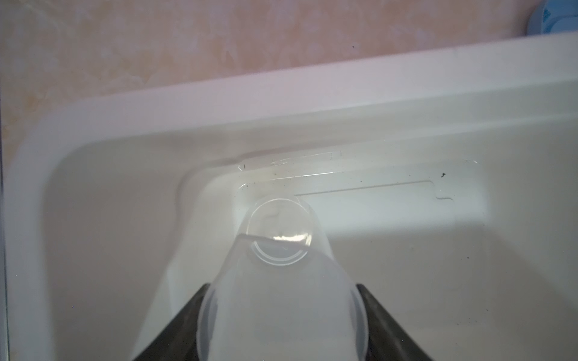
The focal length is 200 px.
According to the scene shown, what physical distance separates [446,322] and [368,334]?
9.28 inches

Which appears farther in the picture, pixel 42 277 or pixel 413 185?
pixel 413 185

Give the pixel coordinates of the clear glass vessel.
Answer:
[278, 244]

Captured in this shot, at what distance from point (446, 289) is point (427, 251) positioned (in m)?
0.05

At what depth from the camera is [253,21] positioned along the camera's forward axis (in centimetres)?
22.8

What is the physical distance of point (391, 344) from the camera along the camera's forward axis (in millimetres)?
61

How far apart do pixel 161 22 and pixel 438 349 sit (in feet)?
1.54

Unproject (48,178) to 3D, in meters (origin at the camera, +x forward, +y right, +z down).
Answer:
(0.063, -0.073, 0.000)

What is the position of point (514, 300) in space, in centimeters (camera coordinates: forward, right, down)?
(21.4, 24.7, 12.0)

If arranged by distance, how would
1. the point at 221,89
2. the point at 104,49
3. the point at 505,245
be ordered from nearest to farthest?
the point at 221,89 → the point at 505,245 → the point at 104,49

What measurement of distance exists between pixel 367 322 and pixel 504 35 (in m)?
0.32

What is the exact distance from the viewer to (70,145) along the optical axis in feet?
0.20

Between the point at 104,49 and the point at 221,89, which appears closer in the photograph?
the point at 221,89

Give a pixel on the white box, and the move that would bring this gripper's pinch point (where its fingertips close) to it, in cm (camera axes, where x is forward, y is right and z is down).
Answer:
(312, 86), offset (-3.5, 1.0, -7.7)

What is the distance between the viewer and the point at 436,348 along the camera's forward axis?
0.751 ft

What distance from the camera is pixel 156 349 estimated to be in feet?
0.20

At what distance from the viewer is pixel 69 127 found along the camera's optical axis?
62 mm

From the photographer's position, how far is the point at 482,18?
0.22 meters

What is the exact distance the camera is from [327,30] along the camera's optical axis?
8.89 inches
